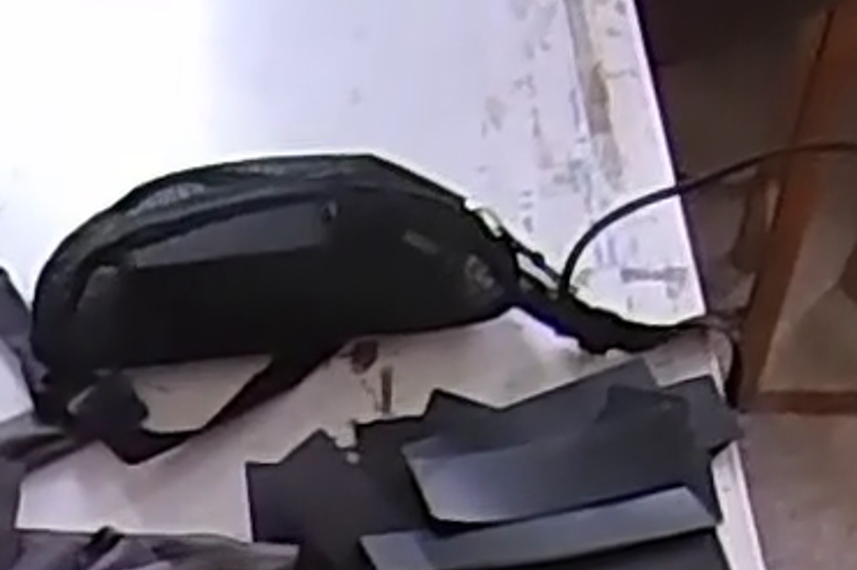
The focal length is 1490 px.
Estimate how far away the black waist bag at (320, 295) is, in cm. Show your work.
Edge pixels: (109, 447), (693, 321)
Physical size ≈ 36.6 cm
Size in pixels = sqrt((693 - 109)^2 + (447 - 321)^2) = 597 px
Distance from the camera = focal length * physical size / size in pixels = 1490 * 36.6 / 597 = 91.3 cm
